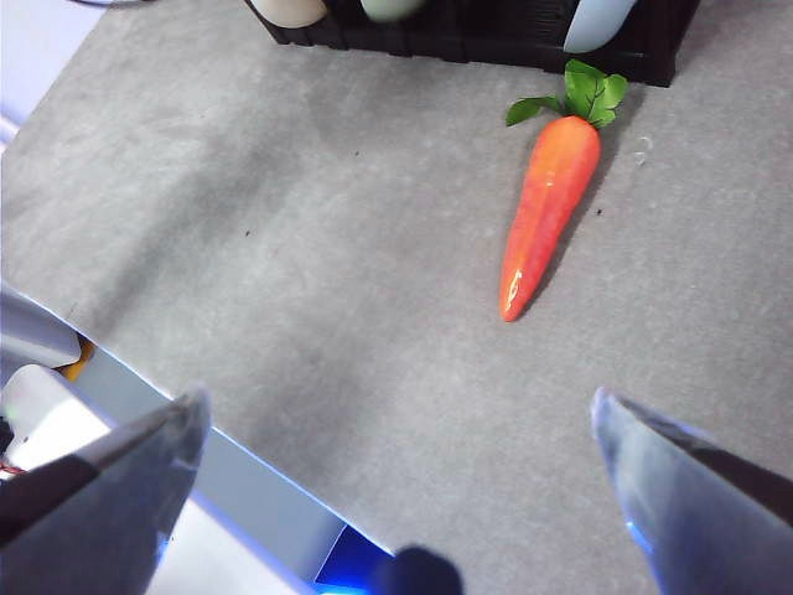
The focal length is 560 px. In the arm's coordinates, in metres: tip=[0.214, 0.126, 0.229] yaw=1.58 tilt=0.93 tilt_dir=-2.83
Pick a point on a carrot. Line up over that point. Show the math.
Carrot: at (565, 154)
Going straight down, the gripper lands at: (543, 518)
Error right in the picture ≈ 0.044 m
Error up in the picture ≈ 0.215 m
Picture right, in the arm's axes = (cos(yaw), sin(yaw)) = (cos(1.58), sin(1.58)) = (-0.009, 1.000)
Picture up, in the arm's axes = (-sin(yaw), cos(yaw)) = (-1.000, -0.009)
Move = error right · picture right + error up · picture up = 0.044 · (-0.009, 1.000) + 0.215 · (-1.000, -0.009) = (-0.215, 0.042) m
Goal = tip + move = (0.214, 0.126) + (-0.215, 0.042) = (-0.001, 0.168) m
Length of the move = √((-0.215)² + 0.042²) = 0.219 m
Lined up before the move (within 0.02 m)? 0.219 ≥ 0.02, so no
